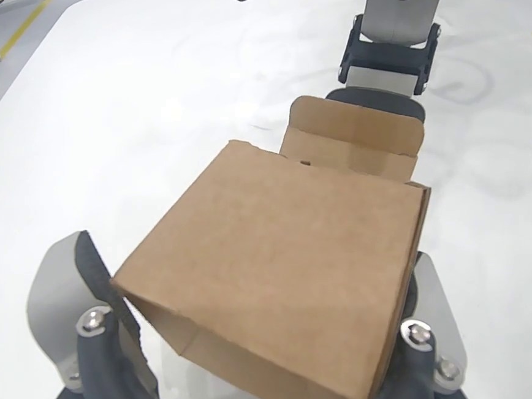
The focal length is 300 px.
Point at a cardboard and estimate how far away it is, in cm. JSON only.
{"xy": [274, 276], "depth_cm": 9.1}
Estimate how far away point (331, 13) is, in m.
0.33
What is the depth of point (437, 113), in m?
0.24
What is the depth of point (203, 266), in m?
0.09
